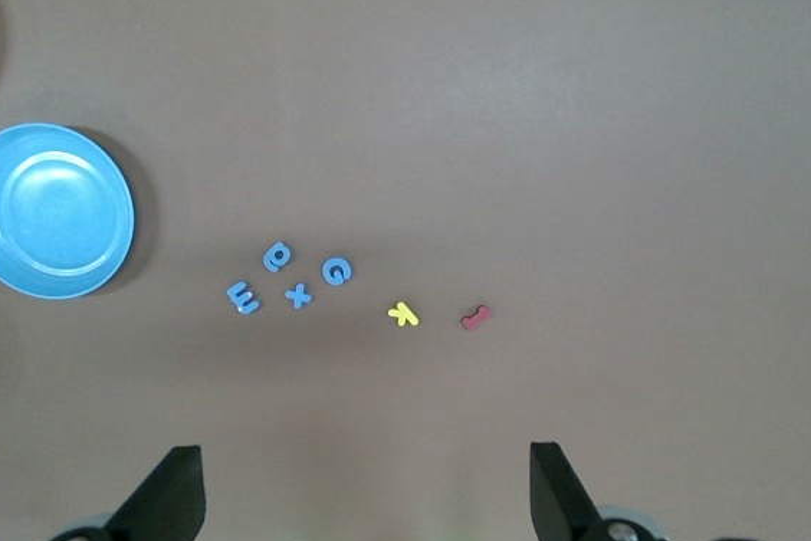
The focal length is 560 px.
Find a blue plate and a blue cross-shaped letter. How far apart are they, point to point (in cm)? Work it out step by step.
Blue plate: pixel (46, 212), depth: about 63.8 cm
Blue cross-shaped letter: pixel (295, 295), depth: about 65.1 cm
Offset across the image: about 30.2 cm
Depth offset = 65.1 - 63.8 = 1.3 cm
Distance = sqrt(offset across the image^2 + depth offset^2) = sqrt(30.2^2 + 1.3^2) = 30.2 cm
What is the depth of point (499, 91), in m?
0.61
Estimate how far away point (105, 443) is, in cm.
69.7
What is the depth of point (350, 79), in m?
0.61
